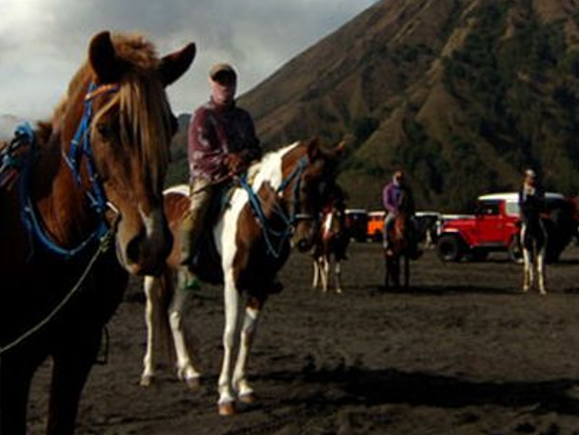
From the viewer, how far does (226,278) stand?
23.4 feet

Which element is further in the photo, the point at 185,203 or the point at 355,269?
the point at 355,269

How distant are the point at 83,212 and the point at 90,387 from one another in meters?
4.55

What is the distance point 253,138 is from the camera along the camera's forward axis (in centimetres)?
776

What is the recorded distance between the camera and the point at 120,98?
11.1ft

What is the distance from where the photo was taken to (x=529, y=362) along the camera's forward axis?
31.6ft

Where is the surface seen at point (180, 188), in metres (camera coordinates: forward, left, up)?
(8.64, 1.22, 0.33)

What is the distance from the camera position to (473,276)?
938 inches

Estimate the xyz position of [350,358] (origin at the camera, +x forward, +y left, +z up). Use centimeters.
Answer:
(962, -74, -170)

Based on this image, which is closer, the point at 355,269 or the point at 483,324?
the point at 483,324

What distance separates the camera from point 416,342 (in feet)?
36.2

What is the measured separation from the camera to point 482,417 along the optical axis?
683cm

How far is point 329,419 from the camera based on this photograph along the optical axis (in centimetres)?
659

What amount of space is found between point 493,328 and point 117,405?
750 cm

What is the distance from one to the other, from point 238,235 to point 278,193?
0.54 meters

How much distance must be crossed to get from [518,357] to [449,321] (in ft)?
11.3

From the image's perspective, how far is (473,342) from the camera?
1117 centimetres

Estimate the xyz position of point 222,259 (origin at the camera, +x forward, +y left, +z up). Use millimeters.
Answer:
(7390, 643, -399)

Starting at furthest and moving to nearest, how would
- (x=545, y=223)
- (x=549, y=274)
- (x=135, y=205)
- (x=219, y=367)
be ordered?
(x=549, y=274)
(x=545, y=223)
(x=219, y=367)
(x=135, y=205)

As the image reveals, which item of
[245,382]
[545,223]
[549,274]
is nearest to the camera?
[245,382]

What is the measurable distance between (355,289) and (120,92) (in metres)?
16.1

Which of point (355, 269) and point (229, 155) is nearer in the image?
point (229, 155)

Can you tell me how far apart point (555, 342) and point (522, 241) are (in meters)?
8.27
